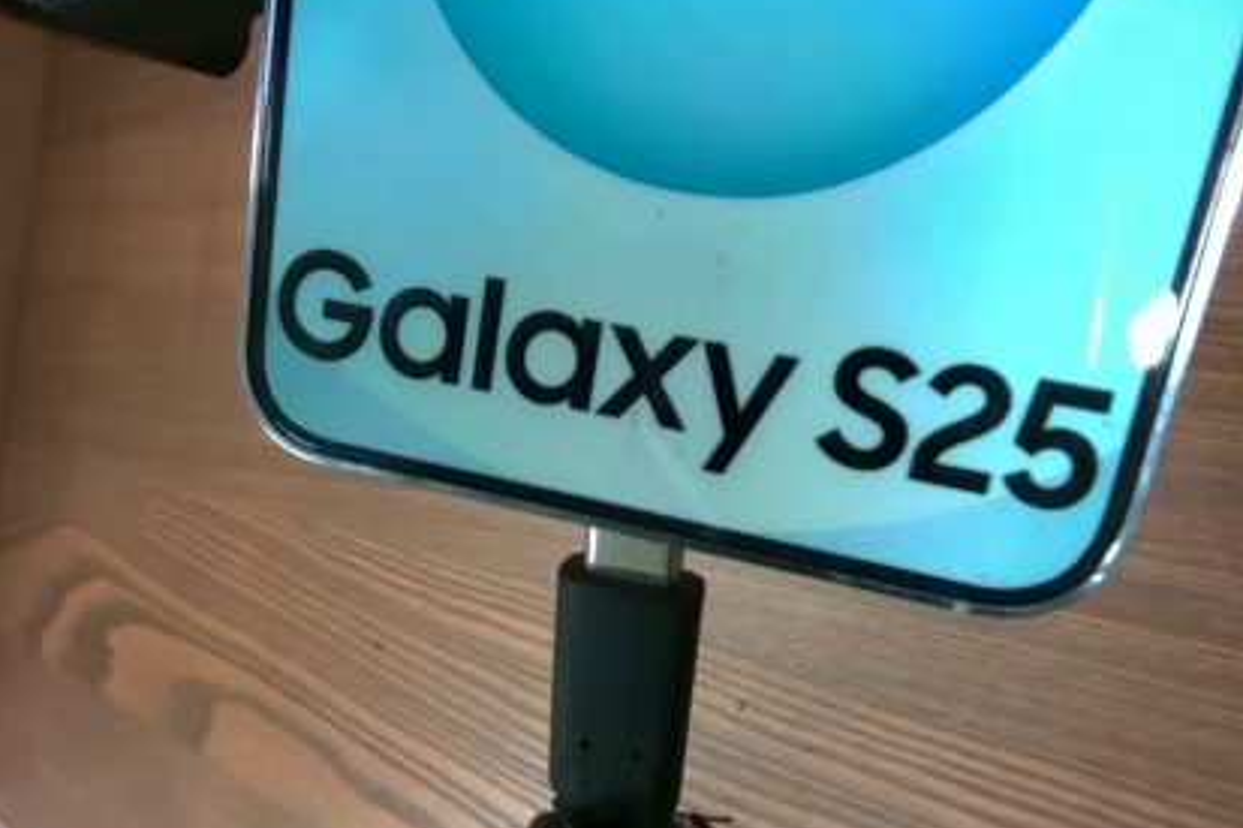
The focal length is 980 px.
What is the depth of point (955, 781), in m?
0.309
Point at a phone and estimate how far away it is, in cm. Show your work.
Position in the image: (744, 233)
Endpoints: (251, 287), (1208, 287)
Size in pixels = 1208 − 251 = 957 px
Real size ≈ 7.0 cm
Distance from the camera = focal length × real size ÷ size in pixels = 980 × 7.0 ÷ 957 = 7.2 cm
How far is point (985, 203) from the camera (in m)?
0.063
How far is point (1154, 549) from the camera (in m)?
0.280
